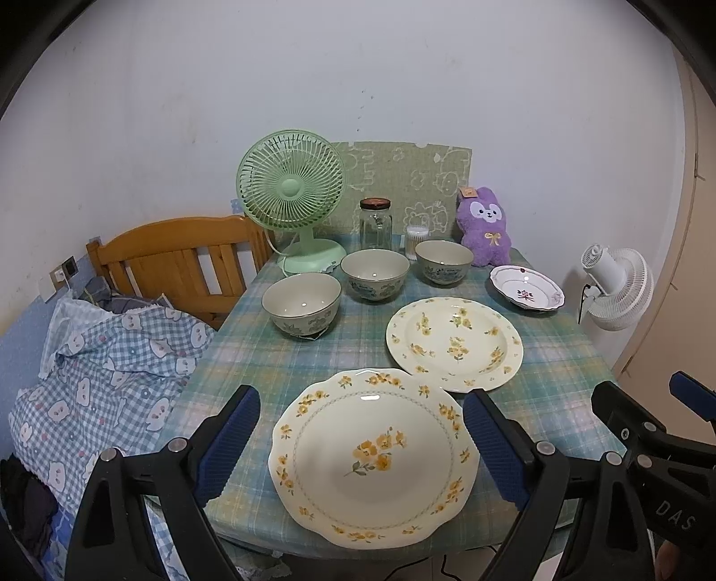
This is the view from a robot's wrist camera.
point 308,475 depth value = 24.1 centimeters
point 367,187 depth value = 67.9 centimeters
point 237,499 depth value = 22.2 centimeters
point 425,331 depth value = 42.4 centimeters
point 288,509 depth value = 19.4 centimeters
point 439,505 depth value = 20.2 centimeters
